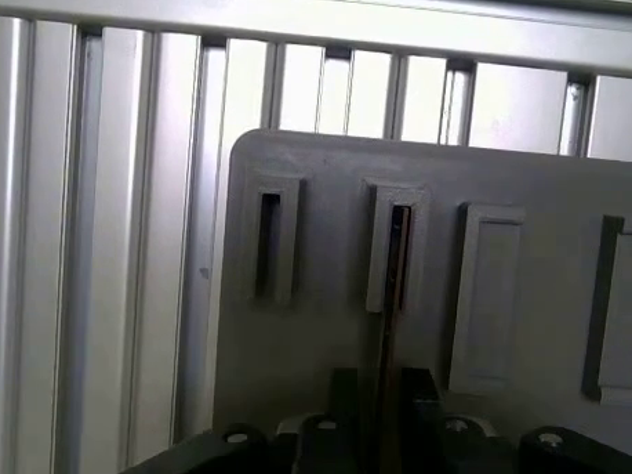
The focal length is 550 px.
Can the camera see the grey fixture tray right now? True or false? True.
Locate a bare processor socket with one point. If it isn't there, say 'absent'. absent
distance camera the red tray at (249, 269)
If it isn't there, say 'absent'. absent
